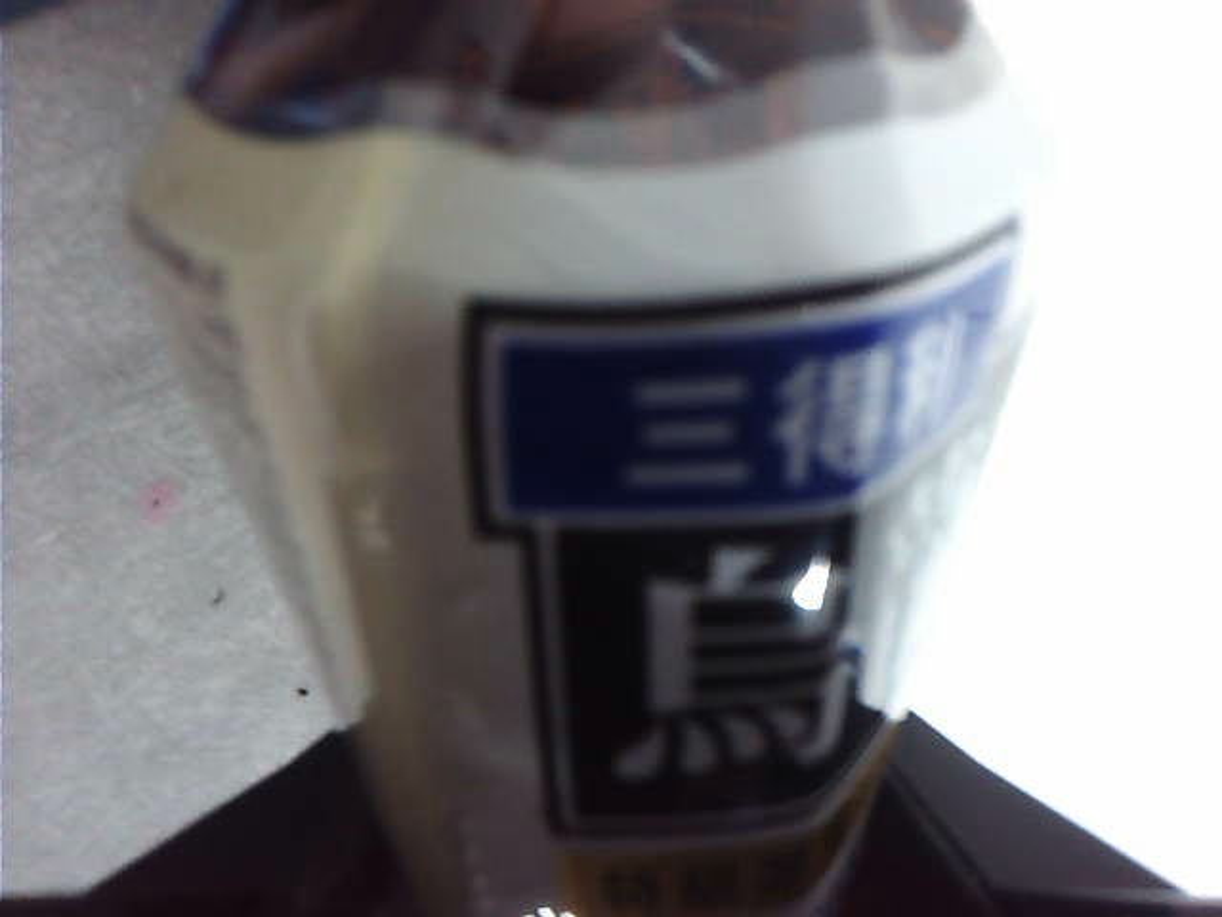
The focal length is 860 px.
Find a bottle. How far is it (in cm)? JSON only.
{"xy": [600, 323], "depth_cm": 6.1}
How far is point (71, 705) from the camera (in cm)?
22.5
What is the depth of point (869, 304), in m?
0.218
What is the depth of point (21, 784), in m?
0.222
